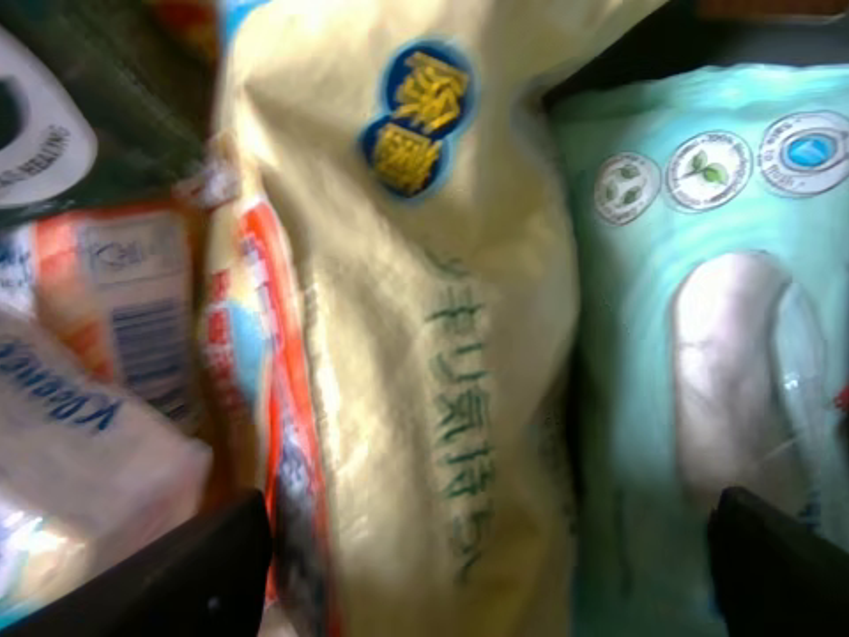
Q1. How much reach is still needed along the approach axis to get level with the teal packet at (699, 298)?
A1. ~0.9 inches.

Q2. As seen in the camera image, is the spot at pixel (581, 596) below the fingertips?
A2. Yes.

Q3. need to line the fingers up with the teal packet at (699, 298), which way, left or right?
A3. Right.

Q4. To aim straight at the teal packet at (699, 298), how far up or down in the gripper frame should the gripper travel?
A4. Up by 1.2 inches.

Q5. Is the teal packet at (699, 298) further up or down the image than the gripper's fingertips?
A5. Up.

